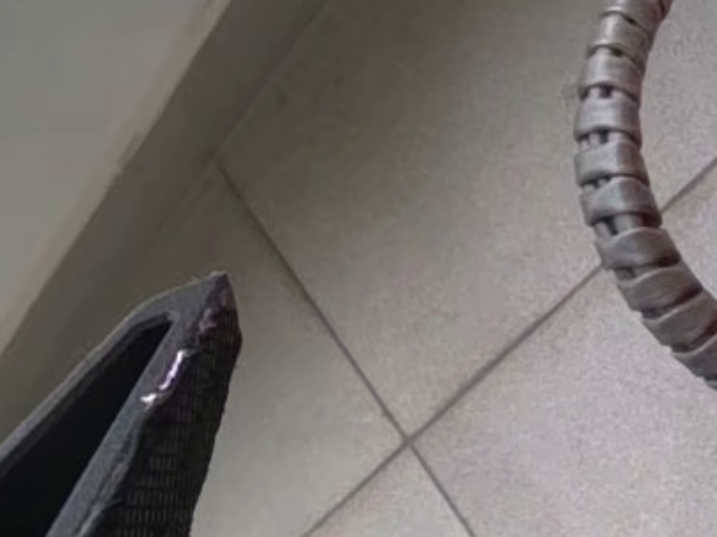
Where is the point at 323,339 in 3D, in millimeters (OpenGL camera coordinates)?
(-21, -50, -806)

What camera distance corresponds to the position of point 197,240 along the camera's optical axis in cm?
86.3

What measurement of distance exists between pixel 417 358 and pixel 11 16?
315 millimetres

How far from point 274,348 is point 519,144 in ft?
0.86

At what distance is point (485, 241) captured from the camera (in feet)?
2.30

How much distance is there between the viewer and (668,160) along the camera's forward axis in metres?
0.61

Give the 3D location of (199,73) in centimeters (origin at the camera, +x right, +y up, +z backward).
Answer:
(-9.1, 11.5, -72.7)

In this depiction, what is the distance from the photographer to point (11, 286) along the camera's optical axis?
0.82 m

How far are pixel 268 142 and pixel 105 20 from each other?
7.44 inches

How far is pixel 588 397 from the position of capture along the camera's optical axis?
0.67 m

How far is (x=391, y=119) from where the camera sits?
72.9cm

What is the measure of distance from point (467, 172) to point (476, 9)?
3.71 inches

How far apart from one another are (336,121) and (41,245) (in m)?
0.21

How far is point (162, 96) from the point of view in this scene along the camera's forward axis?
2.385 ft

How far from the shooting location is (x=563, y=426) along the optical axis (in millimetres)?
689

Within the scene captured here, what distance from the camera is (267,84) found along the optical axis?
0.79 m

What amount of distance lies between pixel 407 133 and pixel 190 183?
19.5cm

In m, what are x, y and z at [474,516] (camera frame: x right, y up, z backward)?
(0.077, -0.164, -0.750)
